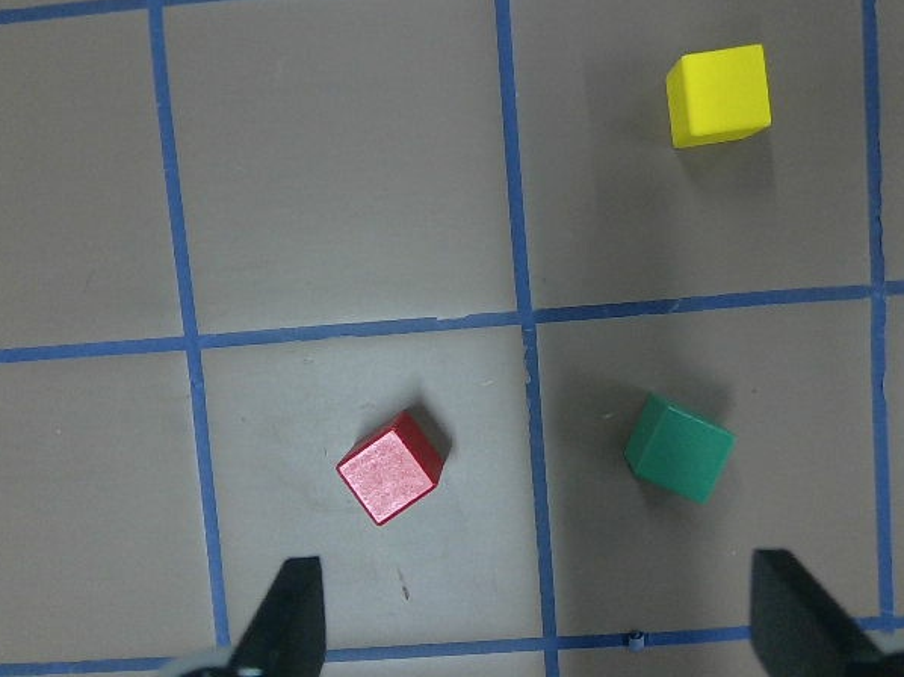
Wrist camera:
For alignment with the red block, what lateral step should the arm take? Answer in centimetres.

left by 7.0

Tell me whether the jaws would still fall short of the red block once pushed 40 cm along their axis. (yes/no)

no

